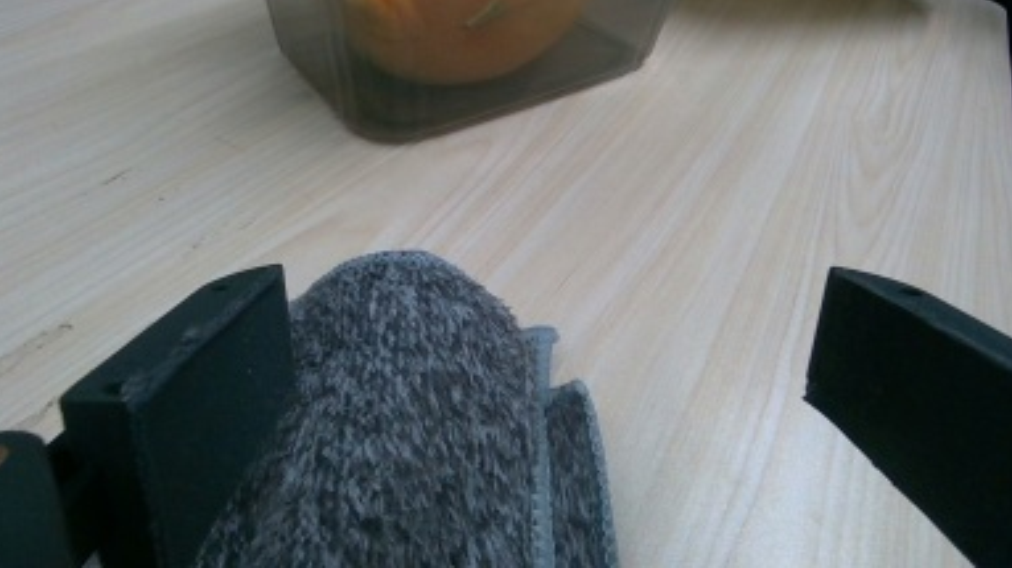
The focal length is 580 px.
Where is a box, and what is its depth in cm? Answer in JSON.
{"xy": [442, 30], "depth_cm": 24.1}
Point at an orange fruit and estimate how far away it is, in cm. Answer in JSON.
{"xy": [463, 3], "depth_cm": 23.8}
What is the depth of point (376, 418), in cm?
12.6
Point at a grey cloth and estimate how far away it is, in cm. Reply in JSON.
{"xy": [408, 476], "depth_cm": 12.3}
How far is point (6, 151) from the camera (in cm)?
24.5
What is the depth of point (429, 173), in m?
0.259
